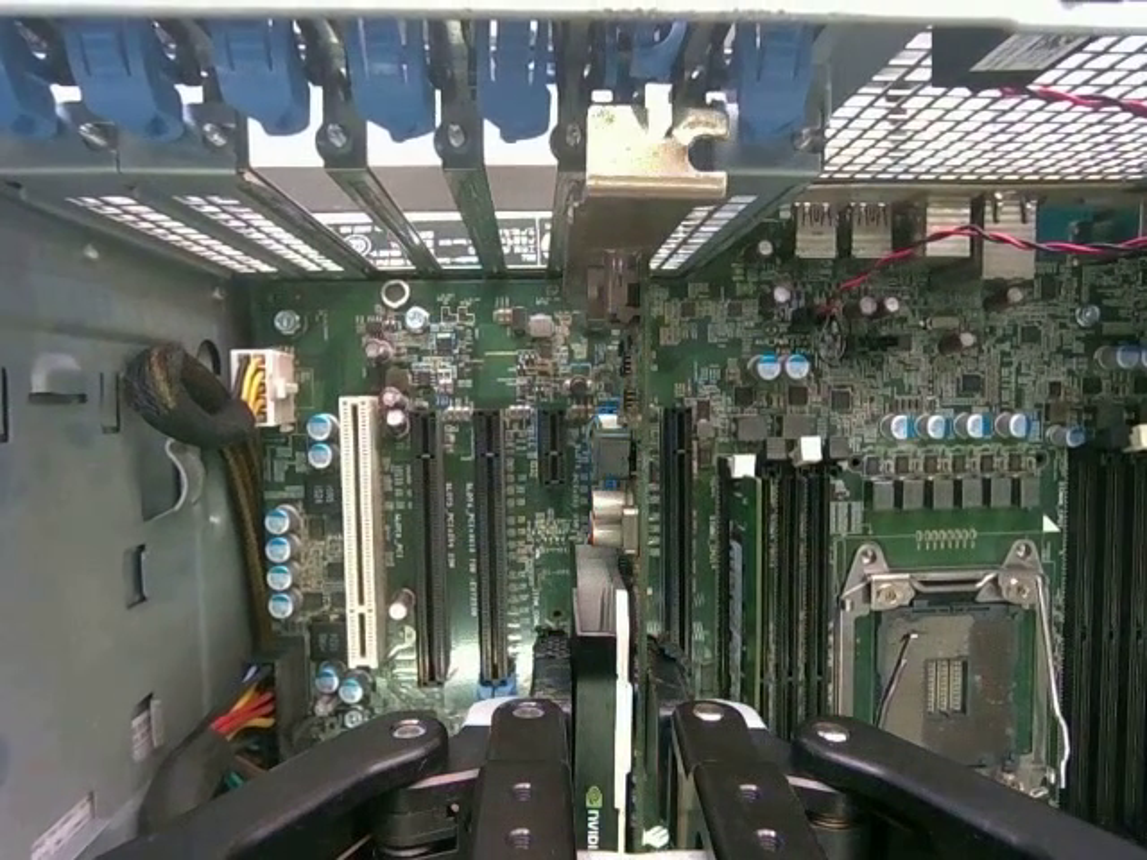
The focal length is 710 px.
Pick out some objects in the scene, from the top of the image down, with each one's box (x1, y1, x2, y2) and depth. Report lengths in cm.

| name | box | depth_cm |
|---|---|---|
| blue plastic latch | [206, 18, 310, 136] | 10.6 |
| blue plastic latch | [342, 18, 436, 142] | 10.9 |
| blue plastic latch | [63, 20, 185, 142] | 10.5 |
| blue plastic latch | [475, 20, 550, 142] | 11.2 |
| blue plastic latch | [631, 22, 686, 82] | 11.2 |
| blue plastic latch | [731, 23, 814, 143] | 10.9 |
| green motherboard | [251, 219, 1147, 796] | 24.0 |
| white power connector | [229, 349, 299, 430] | 21.0 |
| white expansion slot | [339, 396, 387, 668] | 22.0 |
| black expansion slot | [660, 407, 694, 656] | 23.2 |
| black expansion slot | [536, 408, 566, 486] | 22.5 |
| black expansion slot | [410, 410, 450, 686] | 23.2 |
| black expansion slot | [471, 410, 511, 684] | 22.9 |
| black expansion slot | [1063, 450, 1147, 840] | 24.6 |
| black memory slot | [1063, 450, 1104, 821] | 24.2 |
| black memory slot | [1093, 453, 1127, 828] | 24.7 |
| black memory slot | [717, 457, 733, 699] | 23.9 |
| black expansion slot | [758, 462, 832, 740] | 23.6 |

